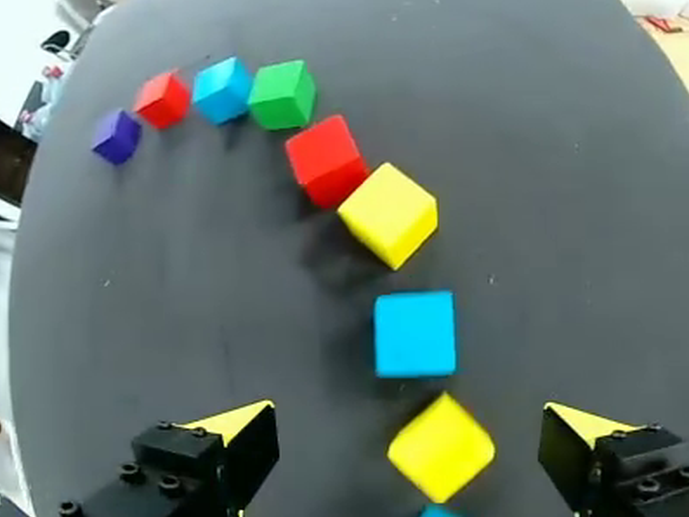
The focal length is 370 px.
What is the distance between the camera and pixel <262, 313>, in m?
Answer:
Its depth is about 0.191 metres.
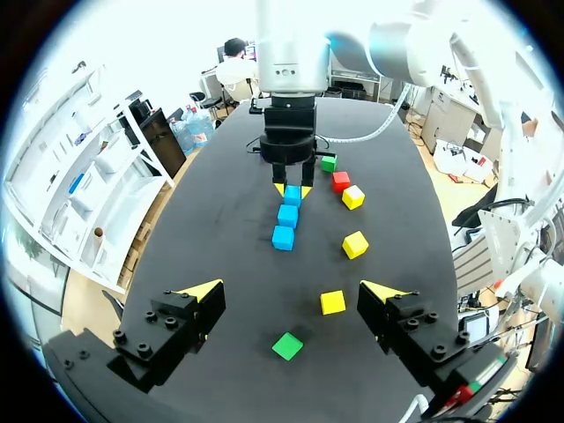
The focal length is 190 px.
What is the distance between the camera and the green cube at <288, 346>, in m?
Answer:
Its depth is about 0.207 metres.
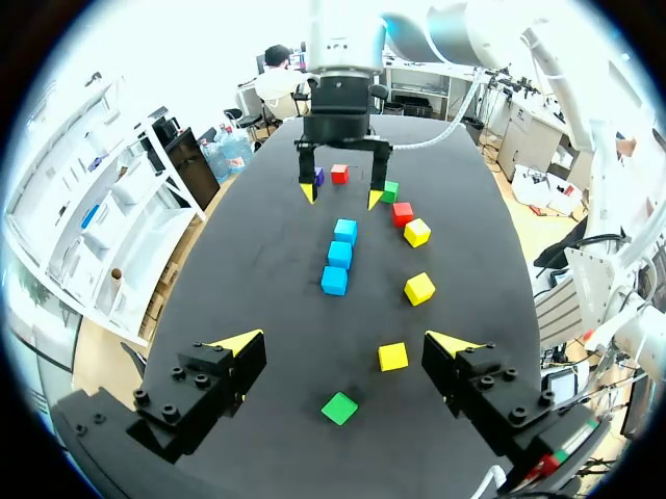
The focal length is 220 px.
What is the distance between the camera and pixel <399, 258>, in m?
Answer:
Its depth is about 0.345 metres.
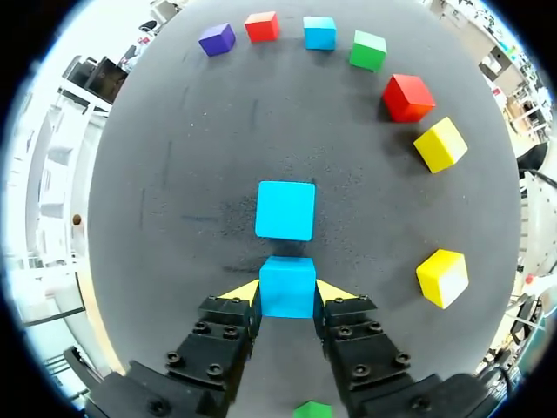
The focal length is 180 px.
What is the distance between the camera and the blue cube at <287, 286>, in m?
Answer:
Its depth is about 0.095 metres.
